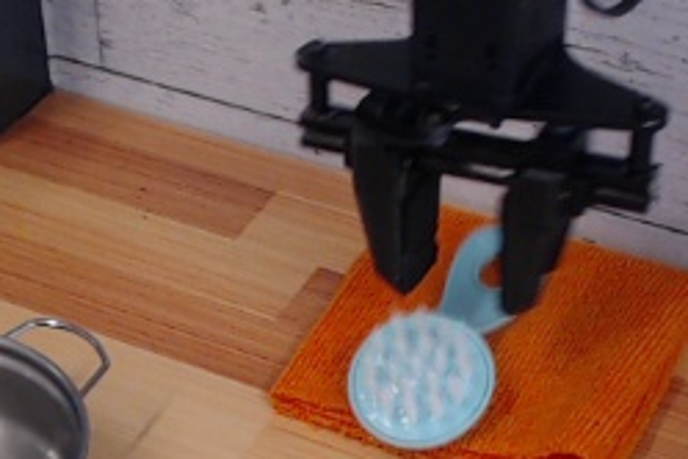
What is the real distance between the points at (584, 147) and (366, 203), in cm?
6.3
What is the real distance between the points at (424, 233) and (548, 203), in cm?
5.9
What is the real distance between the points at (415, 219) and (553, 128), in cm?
5.4
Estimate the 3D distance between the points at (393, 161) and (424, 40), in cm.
3.7
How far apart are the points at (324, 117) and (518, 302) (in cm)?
7.6
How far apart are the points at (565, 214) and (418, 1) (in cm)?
7.0
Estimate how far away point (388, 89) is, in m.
0.45
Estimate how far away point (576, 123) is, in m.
0.43
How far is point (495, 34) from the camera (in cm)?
42.4
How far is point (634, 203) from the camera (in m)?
0.44
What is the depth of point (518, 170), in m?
0.45
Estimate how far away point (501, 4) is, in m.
0.42
